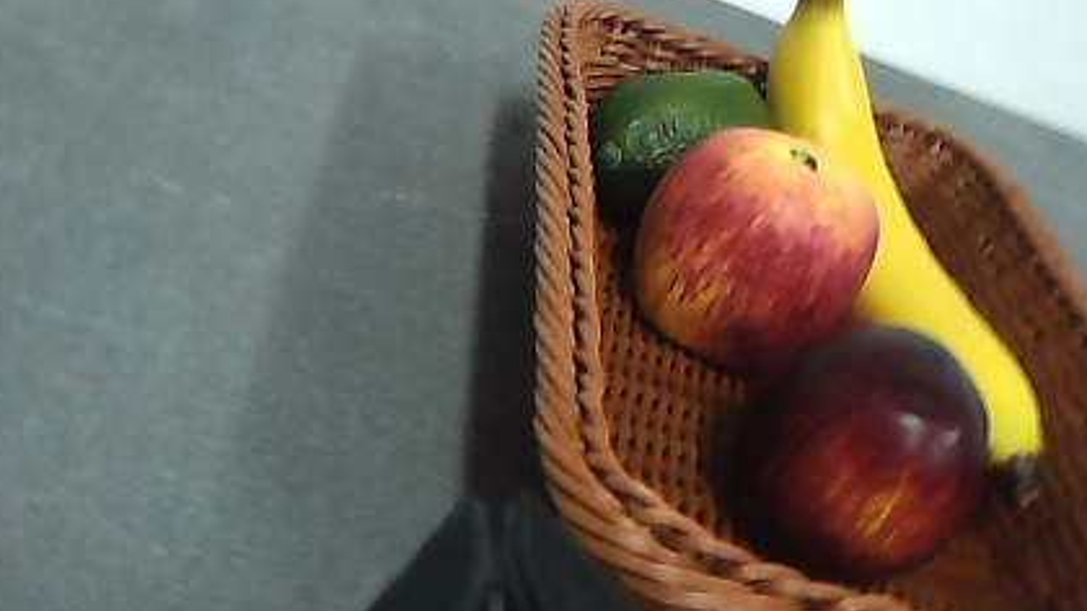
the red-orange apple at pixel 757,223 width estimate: 0.067 m.
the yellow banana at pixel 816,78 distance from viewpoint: 0.425 m.
